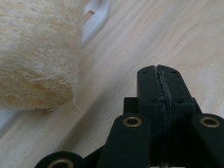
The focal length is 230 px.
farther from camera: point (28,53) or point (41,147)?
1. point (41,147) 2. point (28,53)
1.

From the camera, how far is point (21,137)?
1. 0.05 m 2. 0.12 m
2.

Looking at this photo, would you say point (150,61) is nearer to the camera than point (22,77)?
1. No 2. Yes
1.

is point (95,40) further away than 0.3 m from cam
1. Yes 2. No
2.

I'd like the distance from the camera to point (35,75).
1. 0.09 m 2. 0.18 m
1.

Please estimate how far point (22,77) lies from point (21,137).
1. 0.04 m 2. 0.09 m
1.

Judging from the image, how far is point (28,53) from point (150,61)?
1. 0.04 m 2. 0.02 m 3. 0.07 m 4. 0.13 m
3.

